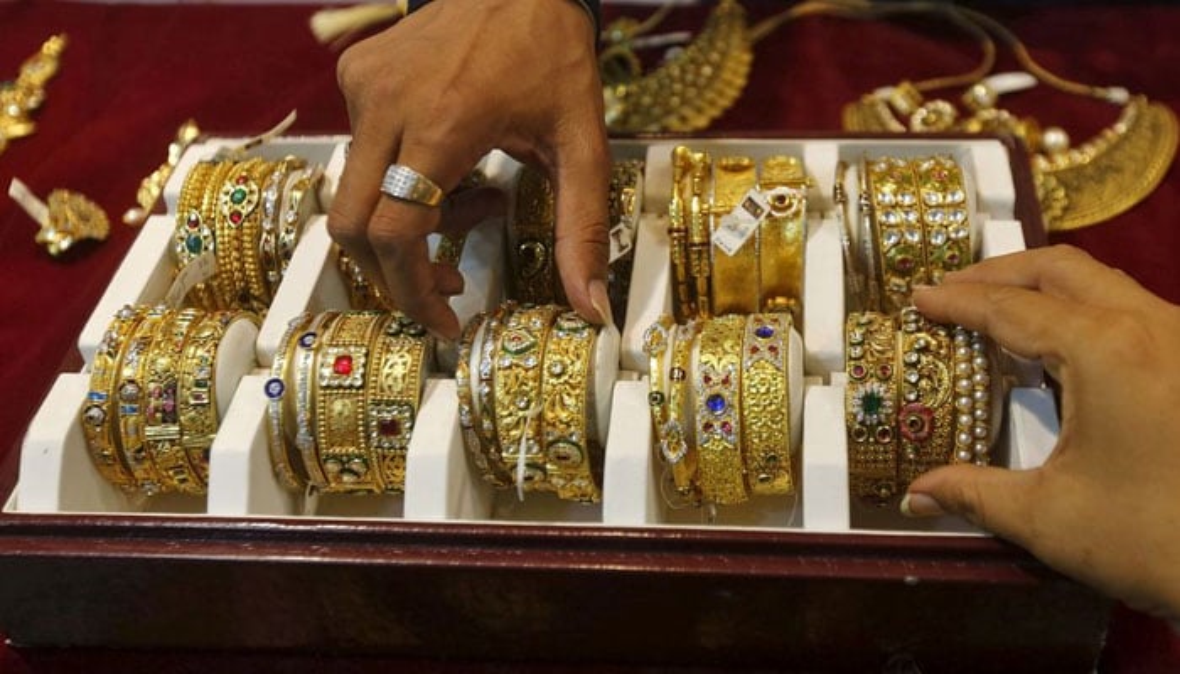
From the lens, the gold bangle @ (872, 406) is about 606 millimetres away.
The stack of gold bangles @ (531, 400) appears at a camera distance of 604 millimetres.
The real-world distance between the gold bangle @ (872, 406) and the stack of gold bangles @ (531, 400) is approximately 112 millimetres.
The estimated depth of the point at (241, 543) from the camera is 577 millimetres.
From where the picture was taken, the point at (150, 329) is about 637 millimetres away.
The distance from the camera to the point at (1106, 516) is 529 millimetres.
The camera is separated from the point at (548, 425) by 606 millimetres.
